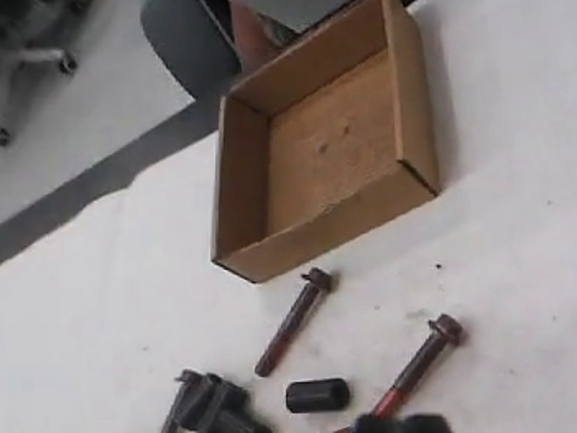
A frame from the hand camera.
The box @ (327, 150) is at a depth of 0.553 meters.
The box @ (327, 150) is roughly 0.163 meters across.
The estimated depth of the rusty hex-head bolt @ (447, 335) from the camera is 0.408 meters.
